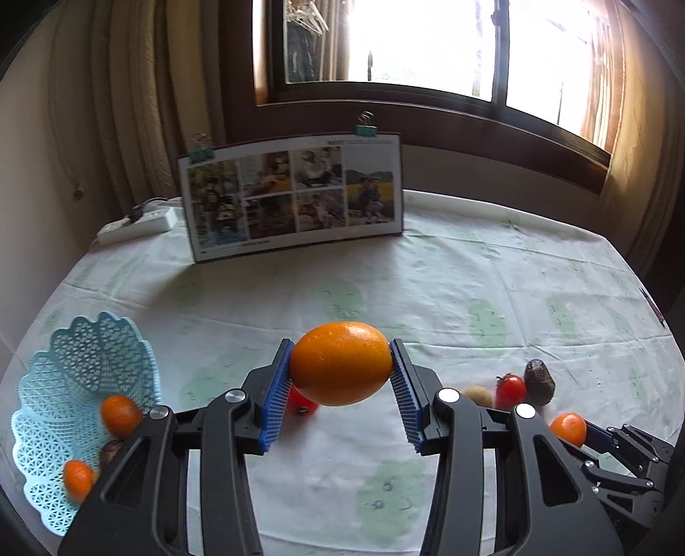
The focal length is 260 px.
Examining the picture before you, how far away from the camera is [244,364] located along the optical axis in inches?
8.10

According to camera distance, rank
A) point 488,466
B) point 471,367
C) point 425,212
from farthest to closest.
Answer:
point 425,212 > point 471,367 > point 488,466

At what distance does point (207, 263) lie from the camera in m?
0.316

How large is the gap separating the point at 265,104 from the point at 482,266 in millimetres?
690

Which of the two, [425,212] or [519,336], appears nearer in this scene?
[519,336]

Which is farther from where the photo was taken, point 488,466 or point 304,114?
point 304,114

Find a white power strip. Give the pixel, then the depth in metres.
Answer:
[137,225], 0.364 metres

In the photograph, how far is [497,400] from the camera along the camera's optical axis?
0.559ft

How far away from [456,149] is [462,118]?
9.4cm

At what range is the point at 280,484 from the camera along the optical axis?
132 millimetres

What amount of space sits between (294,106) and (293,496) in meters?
0.776

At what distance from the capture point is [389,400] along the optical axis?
0.606 ft

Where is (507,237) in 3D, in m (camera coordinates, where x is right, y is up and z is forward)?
(0.273, 0.067, 0.371)

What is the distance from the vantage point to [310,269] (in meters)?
0.305

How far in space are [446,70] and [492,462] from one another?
3.143ft

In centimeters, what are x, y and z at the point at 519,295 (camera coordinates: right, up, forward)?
(21.7, -2.1, 27.1)

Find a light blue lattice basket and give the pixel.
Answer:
(85,377)

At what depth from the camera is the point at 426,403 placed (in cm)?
7.6

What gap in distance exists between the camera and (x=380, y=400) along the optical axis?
0.184 m

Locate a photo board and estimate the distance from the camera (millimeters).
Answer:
(291, 197), 314 millimeters
